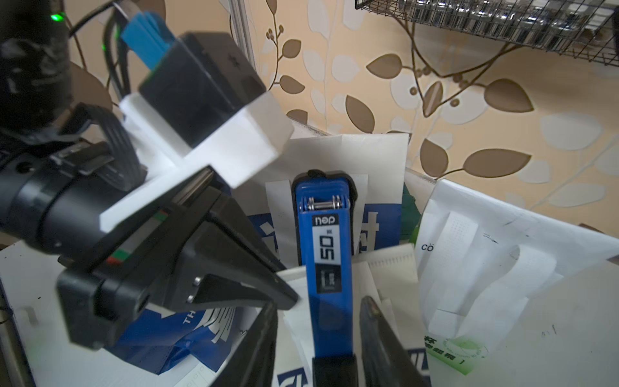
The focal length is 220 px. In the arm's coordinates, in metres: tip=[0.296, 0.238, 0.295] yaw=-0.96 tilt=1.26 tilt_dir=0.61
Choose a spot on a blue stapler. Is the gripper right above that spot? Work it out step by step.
Blue stapler: at (329, 255)
Spot straight below the gripper: (316, 322)
Gap right in the image ≈ 0.007 m
Gap up in the image ≈ 0.021 m
Image right, in the arm's axes = (cos(yaw), sin(yaw)) = (cos(-0.96), sin(-0.96)) = (0.574, -0.819)
Image up, in the arm's axes = (-sin(yaw), cos(yaw)) = (0.819, 0.574)
Move = gap right × image right + gap up × image up = 0.007 × (0.574, -0.819) + 0.021 × (0.819, 0.574) = (0.021, 0.006) m
Goal = tip + move = (0.296, 0.238) + (0.021, 0.006) = (0.317, 0.244) m
Length of the move = √(0.021² + 0.006²) = 0.022 m
Lined up (within 0.02 m)? 0.022 ≥ 0.02, so no
